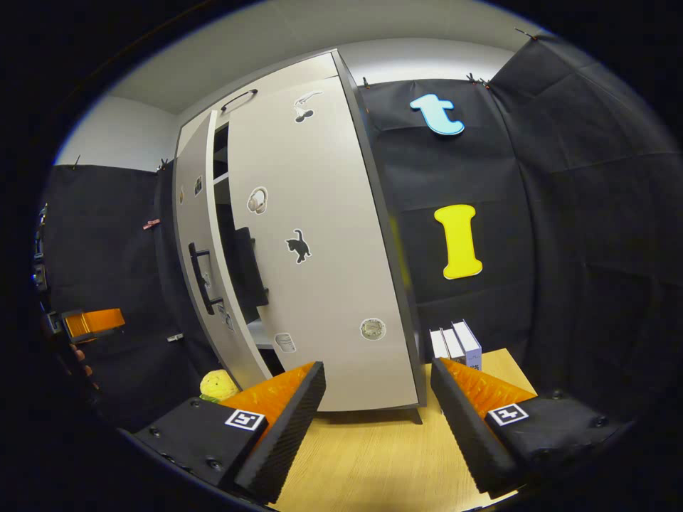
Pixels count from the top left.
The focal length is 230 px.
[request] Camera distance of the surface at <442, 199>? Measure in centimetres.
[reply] 73.7 centimetres.
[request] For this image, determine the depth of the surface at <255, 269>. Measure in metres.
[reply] 0.354 metres.
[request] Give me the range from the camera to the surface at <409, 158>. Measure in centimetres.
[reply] 73.7 centimetres.
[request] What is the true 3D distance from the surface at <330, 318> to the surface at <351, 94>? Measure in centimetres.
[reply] 46.5 centimetres.
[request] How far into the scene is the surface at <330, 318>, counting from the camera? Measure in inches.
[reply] 14.4 inches.
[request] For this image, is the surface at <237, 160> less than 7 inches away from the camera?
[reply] No.
